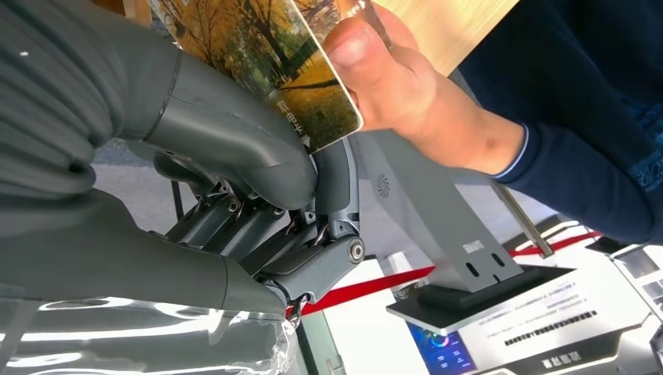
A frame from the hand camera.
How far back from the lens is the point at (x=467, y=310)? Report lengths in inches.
28.7

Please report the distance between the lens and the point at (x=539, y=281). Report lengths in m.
0.772

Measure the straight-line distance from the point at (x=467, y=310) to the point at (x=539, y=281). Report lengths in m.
0.189

